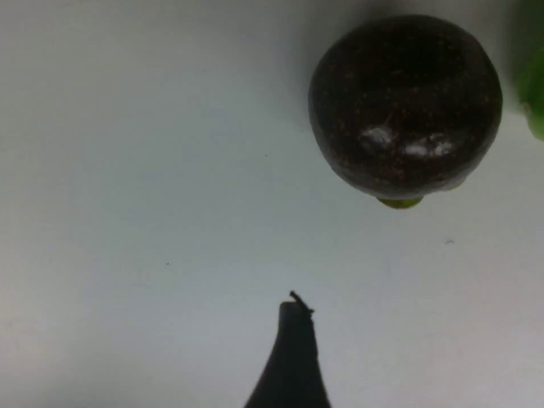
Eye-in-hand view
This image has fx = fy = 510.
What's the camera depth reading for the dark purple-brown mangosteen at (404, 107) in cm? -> It's 16.6 cm away.
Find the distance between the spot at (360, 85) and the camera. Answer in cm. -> It's roughly 17.0 cm from the lens.
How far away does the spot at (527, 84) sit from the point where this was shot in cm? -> Looks like 20.5 cm.
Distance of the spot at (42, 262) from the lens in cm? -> I'd estimate 21.5 cm.
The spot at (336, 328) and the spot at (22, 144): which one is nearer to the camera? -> The spot at (22, 144), it seems.
